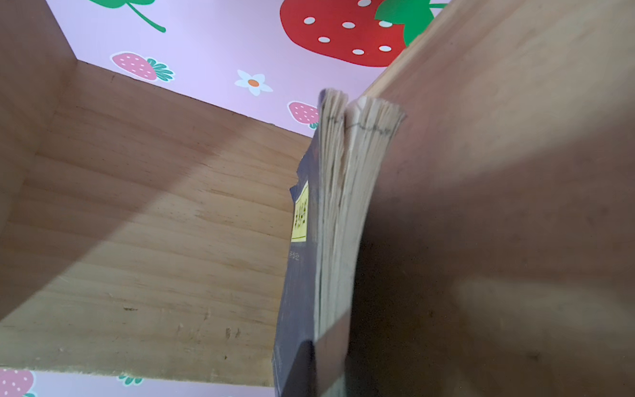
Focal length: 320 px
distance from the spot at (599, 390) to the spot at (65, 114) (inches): 12.4
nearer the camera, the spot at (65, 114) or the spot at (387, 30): spot at (65, 114)
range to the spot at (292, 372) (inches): 3.3
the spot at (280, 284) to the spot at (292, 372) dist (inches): 7.4
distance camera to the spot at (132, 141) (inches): 10.1
